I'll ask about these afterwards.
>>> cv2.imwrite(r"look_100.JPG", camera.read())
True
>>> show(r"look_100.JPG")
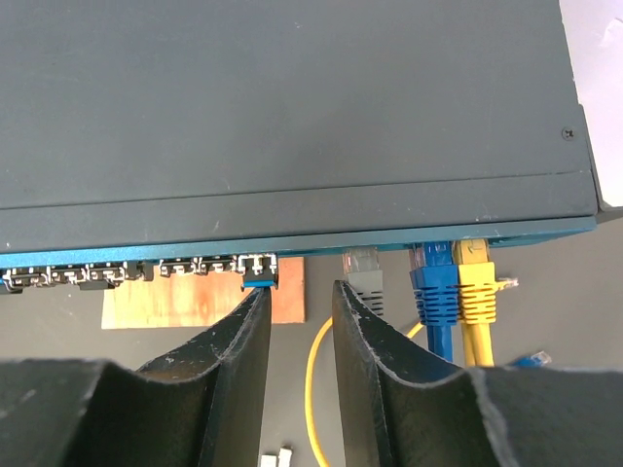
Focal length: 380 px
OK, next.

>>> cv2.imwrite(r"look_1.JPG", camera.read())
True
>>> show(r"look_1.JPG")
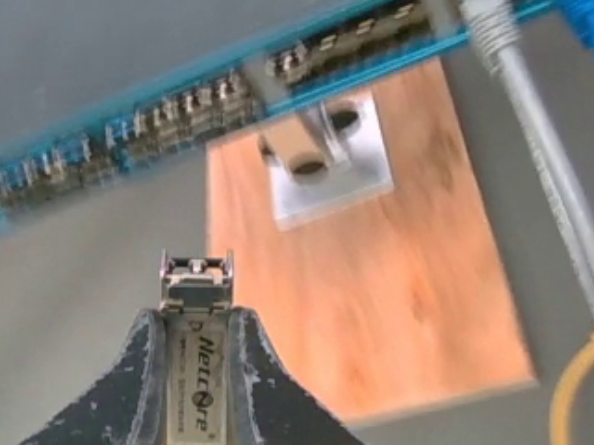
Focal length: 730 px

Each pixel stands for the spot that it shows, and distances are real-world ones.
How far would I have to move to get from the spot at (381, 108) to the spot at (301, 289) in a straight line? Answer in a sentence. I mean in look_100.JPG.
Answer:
The direct distance between the spot at (381, 108) and the spot at (301, 289) works out to 0.295 m.
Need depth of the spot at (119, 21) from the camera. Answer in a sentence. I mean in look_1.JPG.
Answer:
The distance between the lens and the spot at (119, 21) is 0.297 m.
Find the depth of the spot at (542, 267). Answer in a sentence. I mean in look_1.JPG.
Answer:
From the lens, the spot at (542, 267) is about 0.488 m away.
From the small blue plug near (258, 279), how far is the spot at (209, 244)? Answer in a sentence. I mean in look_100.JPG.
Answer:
The straight-line distance between the small blue plug near (258, 279) and the spot at (209, 244) is 0.021 m.
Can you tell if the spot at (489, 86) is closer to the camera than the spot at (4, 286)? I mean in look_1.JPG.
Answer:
yes
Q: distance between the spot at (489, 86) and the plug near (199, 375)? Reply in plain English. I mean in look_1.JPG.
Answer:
Straight-line distance, the spot at (489, 86) to the plug near (199, 375): 0.528 m.
